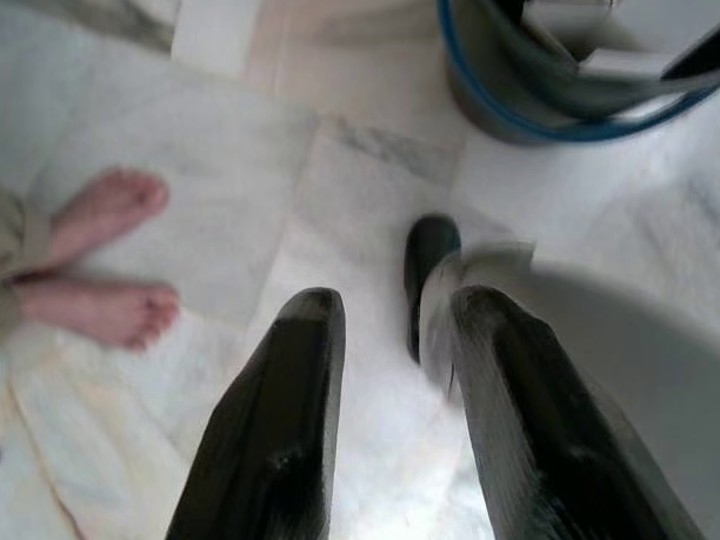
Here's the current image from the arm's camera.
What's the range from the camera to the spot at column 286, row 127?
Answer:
25.9 inches
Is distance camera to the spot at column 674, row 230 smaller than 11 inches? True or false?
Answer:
False
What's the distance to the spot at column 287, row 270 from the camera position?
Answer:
25.8 inches
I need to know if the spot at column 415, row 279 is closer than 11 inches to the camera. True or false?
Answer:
False
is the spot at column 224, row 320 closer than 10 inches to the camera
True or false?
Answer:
False
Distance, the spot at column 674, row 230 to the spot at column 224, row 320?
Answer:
24.2 inches
